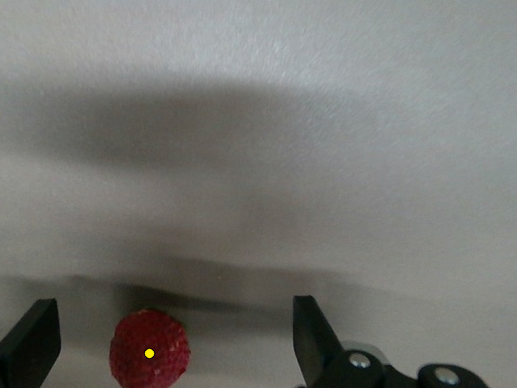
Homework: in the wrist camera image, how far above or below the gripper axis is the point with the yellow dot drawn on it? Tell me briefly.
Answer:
Just 0.9 cm down.
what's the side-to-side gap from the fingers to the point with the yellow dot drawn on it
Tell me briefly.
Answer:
1.0 cm left, approximately.
